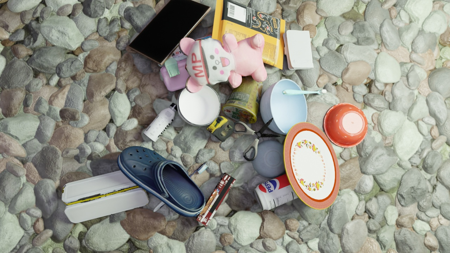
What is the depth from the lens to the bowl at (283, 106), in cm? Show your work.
Opposite edges: (283, 78), (283, 134)
Actual size parallel to the image plane: about 15.1 cm
Size in pixels = 134 - 78 = 56 px
Focal length: about 320 px
Depth = focal length * actual size / size in pixels = 320 * 15.1 / 56 = 86.3 cm
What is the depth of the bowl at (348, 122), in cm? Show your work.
Opposite edges: (323, 125), (367, 125)
Actual size parallel to the image plane: about 12.6 cm
Size in pixels = 367 - 323 = 44 px
Depth = focal length * actual size / size in pixels = 320 * 12.6 / 44 = 91.6 cm
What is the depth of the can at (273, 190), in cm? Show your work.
Opposite edges: (257, 200), (291, 185)
Actual size parallel to the image plane: about 9.8 cm
Size in pixels = sqrt((291 - 257)^2 + (200 - 185)^2) = 37 px
Depth = focal length * actual size / size in pixels = 320 * 9.8 / 37 = 84.8 cm
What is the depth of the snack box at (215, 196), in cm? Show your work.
Opposite edges: (230, 175), (201, 223)
Actual size parallel to the image plane: about 15.0 cm
Size in pixels = sqrt((230 - 201)^2 + (223 - 175)^2) = 56 px
Depth = focal length * actual size / size in pixels = 320 * 15.0 / 56 = 85.7 cm
